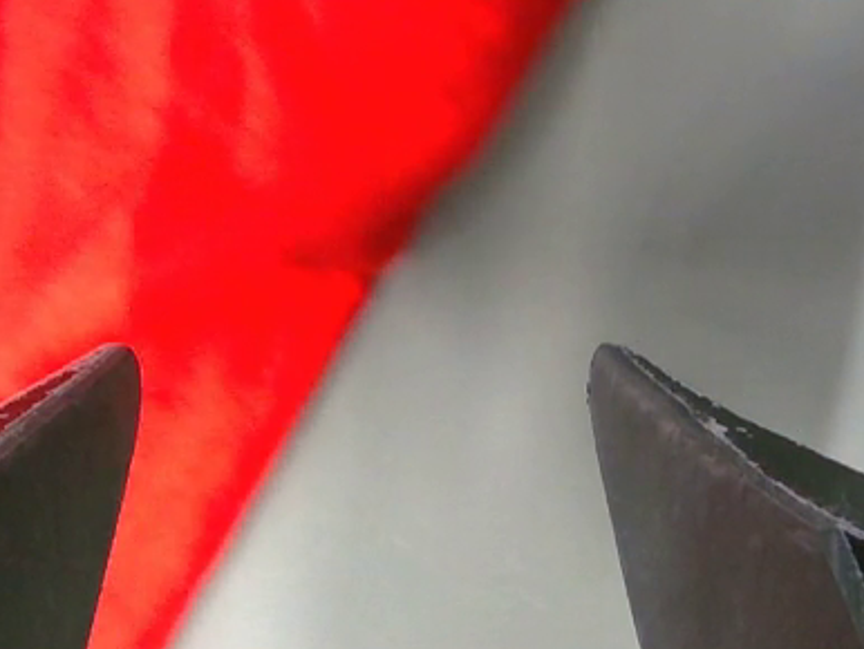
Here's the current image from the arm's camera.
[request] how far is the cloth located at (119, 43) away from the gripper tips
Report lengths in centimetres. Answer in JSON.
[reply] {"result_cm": 9.7}
